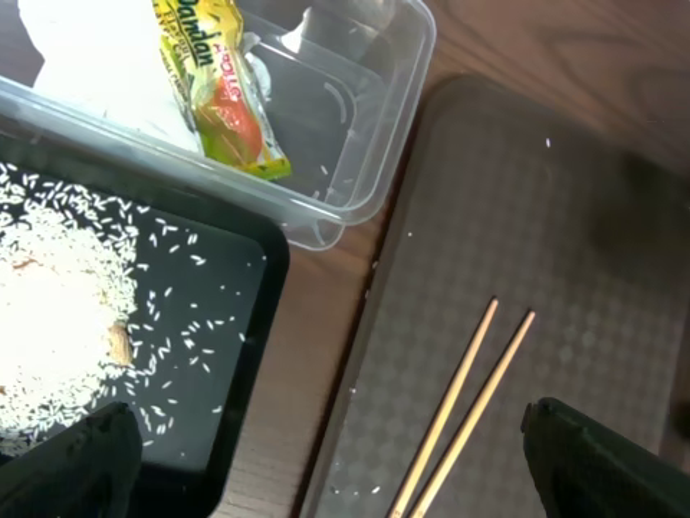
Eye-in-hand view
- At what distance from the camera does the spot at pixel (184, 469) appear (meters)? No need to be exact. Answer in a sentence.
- The z-distance from the camera to the spot at pixel (184, 469) is 0.29 m.
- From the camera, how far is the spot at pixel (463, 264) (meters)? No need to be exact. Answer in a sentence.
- In this image, the depth of the spot at pixel (463, 264) is roughly 0.36 m.
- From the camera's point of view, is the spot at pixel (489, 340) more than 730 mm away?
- No
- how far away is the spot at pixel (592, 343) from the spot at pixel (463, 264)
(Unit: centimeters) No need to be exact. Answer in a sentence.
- In the real scene, the spot at pixel (463, 264) and the spot at pixel (592, 343) are separated by 13 cm, point to point.
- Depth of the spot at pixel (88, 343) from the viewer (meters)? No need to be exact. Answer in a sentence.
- The camera sees the spot at pixel (88, 343) at a depth of 0.28 m.
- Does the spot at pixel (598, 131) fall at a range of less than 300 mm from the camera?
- No
